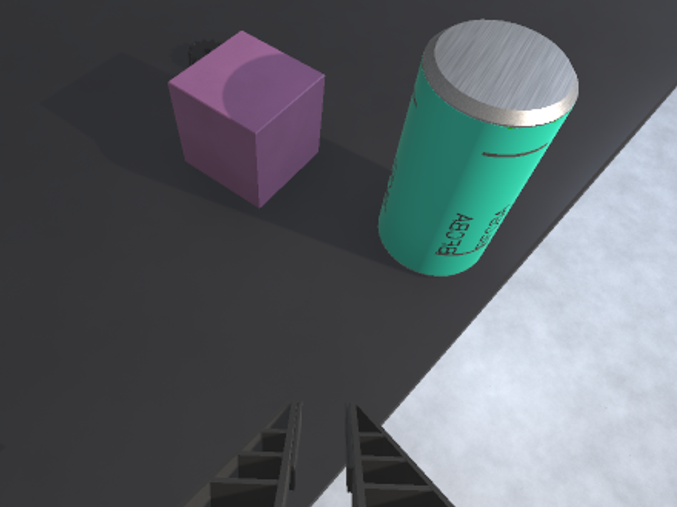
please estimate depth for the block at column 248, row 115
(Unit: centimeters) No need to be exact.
27 cm.
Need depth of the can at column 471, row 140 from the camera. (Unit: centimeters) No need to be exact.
21 cm.
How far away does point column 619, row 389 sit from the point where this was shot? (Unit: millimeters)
990 mm.
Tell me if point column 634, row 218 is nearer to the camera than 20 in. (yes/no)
No.
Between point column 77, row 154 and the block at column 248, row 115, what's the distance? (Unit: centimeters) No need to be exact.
13 cm.
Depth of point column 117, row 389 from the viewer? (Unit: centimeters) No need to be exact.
25 cm.
